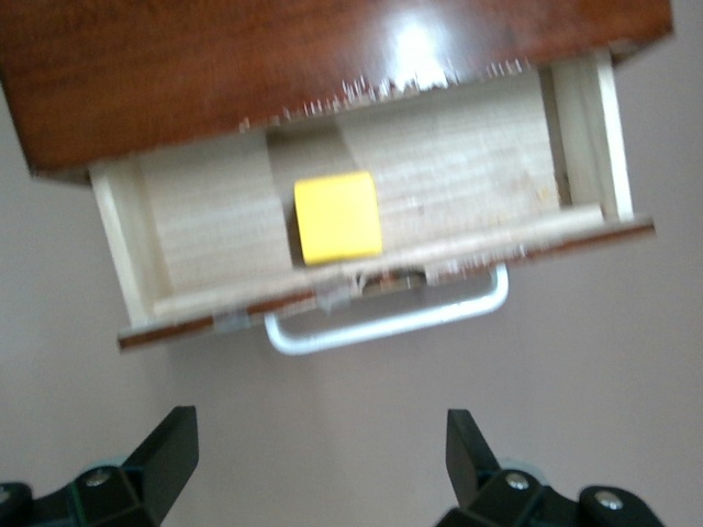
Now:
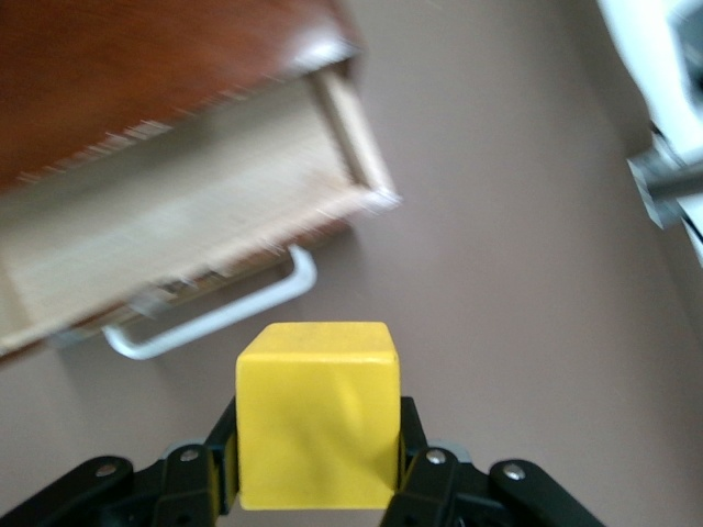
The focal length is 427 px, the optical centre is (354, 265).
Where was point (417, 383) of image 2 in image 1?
[538, 419]
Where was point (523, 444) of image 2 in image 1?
hidden
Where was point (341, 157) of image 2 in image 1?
[560, 163]
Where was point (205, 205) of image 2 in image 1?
[395, 190]
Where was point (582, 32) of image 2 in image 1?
out of view
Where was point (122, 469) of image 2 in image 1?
on the gripper
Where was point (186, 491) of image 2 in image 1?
on the gripper
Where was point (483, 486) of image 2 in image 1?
on the gripper
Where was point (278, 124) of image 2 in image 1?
[498, 110]
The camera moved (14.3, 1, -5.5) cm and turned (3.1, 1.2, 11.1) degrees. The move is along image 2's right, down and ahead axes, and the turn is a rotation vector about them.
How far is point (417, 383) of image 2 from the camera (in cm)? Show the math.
In image 1: (538, 419)
Lens distortion: small
Corrected for the turn = (538, 419) rotated by (-3.1, -1.2, -11.1) degrees = (559, 406)
Parallax in x = 559 − 417 = 142 px
Pixels from centre = 559 − 354 = 205 px
Depth = (focal length × move right − pixels from centre × move ahead) ÷ parallax = (427 × 14.3 − 205 × (-5.5)) ÷ 142 = (6106.1 − (-1127.5)) ÷ 142 = 7233.6 ÷ 142 = 50.9 cm
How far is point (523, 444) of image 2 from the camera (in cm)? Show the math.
In image 1: hidden, so can't triangulate
Depth by eye ≈ 51.4 cm
